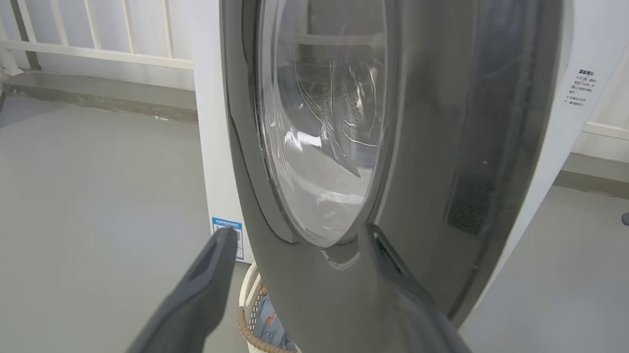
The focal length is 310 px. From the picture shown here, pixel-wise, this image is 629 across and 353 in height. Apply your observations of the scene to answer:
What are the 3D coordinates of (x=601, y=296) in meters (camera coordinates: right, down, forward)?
(0.673, 0.281, 0.718)

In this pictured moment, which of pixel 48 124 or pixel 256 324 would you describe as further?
pixel 48 124

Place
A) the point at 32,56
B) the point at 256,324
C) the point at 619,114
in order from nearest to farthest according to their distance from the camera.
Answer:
1. the point at 256,324
2. the point at 619,114
3. the point at 32,56

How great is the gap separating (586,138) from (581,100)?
1206 mm

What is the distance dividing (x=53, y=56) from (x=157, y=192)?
4.115 feet

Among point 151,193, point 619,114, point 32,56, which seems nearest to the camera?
point 151,193

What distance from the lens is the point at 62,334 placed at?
50.5 centimetres

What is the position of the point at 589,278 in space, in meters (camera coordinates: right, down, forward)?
(0.686, 0.255, 0.769)

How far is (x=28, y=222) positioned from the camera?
0.727m

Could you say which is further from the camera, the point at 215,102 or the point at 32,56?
the point at 32,56

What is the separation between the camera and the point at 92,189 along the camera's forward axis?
87.4 centimetres

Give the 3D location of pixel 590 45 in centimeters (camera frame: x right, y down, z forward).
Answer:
(33.9, -16.1, 37.8)

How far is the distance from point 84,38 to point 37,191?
900mm

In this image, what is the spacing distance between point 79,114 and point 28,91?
0.341 metres

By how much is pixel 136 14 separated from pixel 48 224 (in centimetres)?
93.7

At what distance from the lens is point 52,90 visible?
1381 millimetres

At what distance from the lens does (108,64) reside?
4.838 ft

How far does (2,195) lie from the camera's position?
0.804 metres

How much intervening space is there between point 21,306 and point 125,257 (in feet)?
0.629

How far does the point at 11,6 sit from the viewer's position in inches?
53.87

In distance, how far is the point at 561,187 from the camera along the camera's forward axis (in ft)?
3.839

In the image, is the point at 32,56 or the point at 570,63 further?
the point at 32,56

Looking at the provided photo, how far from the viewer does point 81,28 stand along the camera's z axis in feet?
4.418
